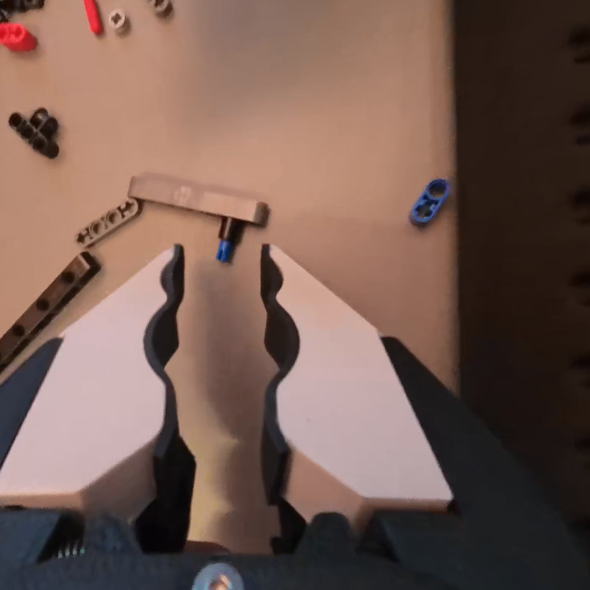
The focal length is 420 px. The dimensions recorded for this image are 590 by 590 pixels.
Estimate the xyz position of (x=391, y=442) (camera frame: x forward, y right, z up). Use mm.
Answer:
(75, 15, -25)

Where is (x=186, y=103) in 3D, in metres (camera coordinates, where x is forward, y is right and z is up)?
(0.161, -0.044, 0.075)

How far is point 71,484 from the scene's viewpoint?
0.193 ft

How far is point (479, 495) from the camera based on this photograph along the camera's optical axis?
0.225 feet

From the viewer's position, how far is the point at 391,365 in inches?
3.58

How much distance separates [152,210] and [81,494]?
0.124 metres

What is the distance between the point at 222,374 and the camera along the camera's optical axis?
0.519 ft

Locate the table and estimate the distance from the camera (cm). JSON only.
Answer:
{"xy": [290, 36], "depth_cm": 15.8}

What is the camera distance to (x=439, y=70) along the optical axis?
15.4 centimetres

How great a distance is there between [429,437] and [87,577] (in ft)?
0.183

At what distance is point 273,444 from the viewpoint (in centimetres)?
7.2

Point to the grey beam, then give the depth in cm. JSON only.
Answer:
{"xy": [199, 199], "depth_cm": 15.5}

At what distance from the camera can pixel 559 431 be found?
0.130m

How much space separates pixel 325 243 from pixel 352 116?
0.046 meters

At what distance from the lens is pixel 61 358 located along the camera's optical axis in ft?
0.264

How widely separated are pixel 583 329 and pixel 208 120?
138 mm
